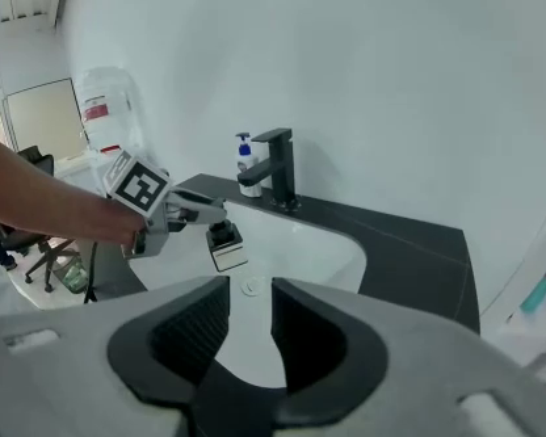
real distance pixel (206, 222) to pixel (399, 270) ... 0.32 m
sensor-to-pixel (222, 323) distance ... 0.11 m
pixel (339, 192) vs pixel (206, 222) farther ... pixel (339, 192)
